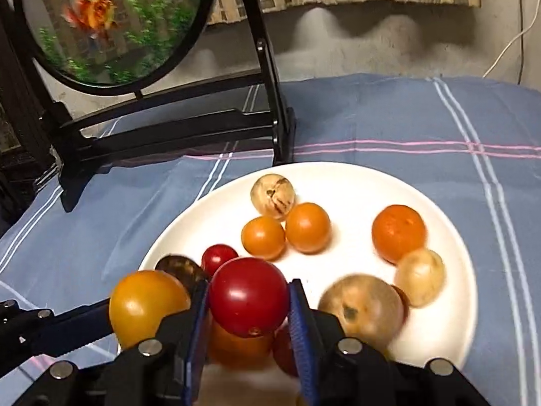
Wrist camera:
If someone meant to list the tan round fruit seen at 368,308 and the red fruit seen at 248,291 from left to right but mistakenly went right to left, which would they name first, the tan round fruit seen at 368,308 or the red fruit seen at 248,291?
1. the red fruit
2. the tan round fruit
2
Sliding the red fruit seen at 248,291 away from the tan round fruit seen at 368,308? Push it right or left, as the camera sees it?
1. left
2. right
1
